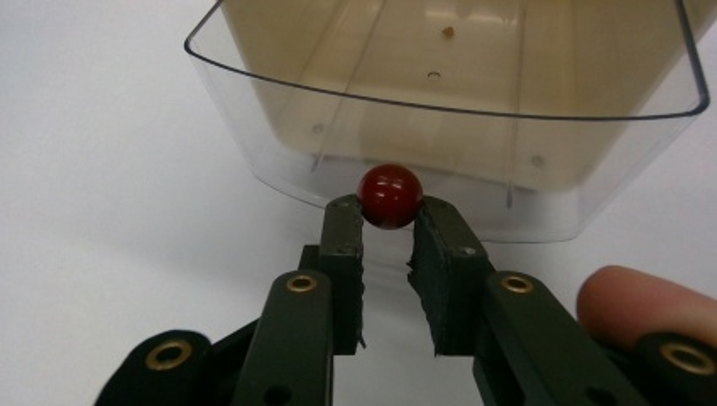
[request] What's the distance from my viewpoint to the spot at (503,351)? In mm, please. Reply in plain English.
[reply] The spot at (503,351) sits 61 mm from the camera.
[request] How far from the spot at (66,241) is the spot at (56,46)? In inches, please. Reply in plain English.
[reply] From the spot at (56,46) to the spot at (66,241) it is 6.7 in.
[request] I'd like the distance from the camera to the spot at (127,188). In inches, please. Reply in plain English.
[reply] The spot at (127,188) lies at roughly 7.3 in from the camera.
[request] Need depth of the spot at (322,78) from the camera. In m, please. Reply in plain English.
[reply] From where the picture was taken, the spot at (322,78) is about 0.207 m away.
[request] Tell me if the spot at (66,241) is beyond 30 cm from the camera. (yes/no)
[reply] no
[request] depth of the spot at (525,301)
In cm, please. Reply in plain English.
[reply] Measured from the camera, the spot at (525,301) is 6.5 cm away.
